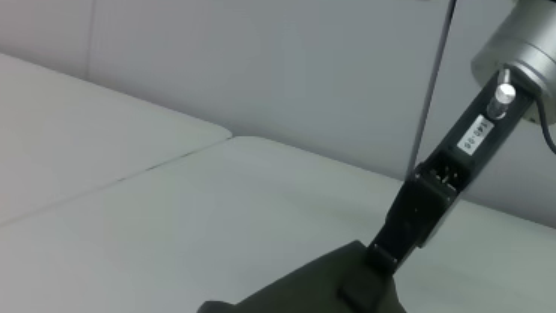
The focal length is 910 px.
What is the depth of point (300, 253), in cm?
66.9
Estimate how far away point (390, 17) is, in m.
0.843
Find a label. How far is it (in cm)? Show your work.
Position in the image: (484, 126)
Edge pixels: (464, 150), (488, 119)
Span in the image = sqrt((488 - 464)^2 + (150 - 119)^2) = 39 px
Real span ≈ 2.1 cm
Distance from the camera = focal length * real span / span in the image = 910 * 2.1 / 39 = 49.0 cm
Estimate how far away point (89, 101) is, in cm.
92.2
